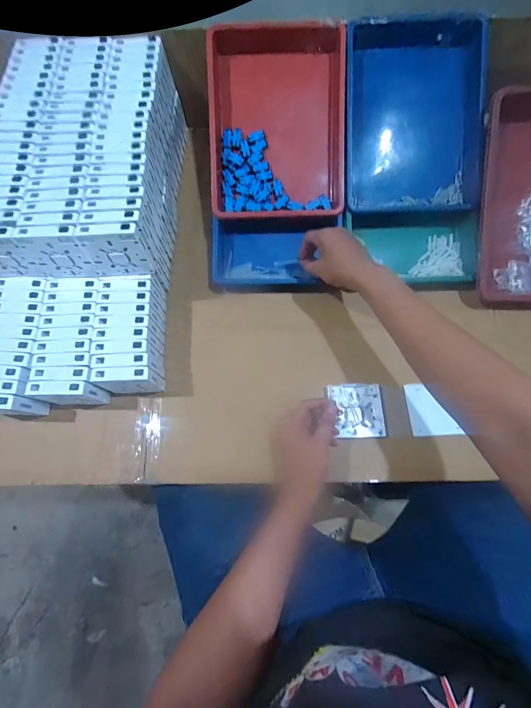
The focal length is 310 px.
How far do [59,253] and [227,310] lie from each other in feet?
0.91

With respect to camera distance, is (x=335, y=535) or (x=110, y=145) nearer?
(x=110, y=145)

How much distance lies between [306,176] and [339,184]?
0.07 meters

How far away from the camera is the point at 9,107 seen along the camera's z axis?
50.0 cm

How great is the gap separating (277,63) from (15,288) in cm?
59.5

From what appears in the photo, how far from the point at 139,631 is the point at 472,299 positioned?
138.7cm

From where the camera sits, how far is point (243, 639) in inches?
13.38

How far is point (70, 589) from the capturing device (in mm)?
1095

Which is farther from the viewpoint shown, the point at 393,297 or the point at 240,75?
the point at 240,75

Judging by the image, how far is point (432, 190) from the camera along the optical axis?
58.6cm

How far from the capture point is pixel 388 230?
63.7cm

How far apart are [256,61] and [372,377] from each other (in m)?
0.60

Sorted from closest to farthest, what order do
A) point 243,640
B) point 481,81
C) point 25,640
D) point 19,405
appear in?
1. point 243,640
2. point 19,405
3. point 481,81
4. point 25,640

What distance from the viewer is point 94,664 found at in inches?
40.85

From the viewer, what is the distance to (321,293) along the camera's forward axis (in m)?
0.60

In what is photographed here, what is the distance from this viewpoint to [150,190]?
19.56 inches

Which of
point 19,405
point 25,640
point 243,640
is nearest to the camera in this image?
point 243,640

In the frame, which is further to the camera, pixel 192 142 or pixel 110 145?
pixel 192 142

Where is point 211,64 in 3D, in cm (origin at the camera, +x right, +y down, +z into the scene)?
(-9.3, -49.3, 53.4)

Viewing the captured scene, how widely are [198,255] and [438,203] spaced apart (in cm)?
46.5

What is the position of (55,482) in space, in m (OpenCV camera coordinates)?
(-0.342, 0.208, 0.510)

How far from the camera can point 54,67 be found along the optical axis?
52.5 centimetres

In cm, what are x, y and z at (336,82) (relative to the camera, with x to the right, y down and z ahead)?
(12.1, -46.4, 53.6)
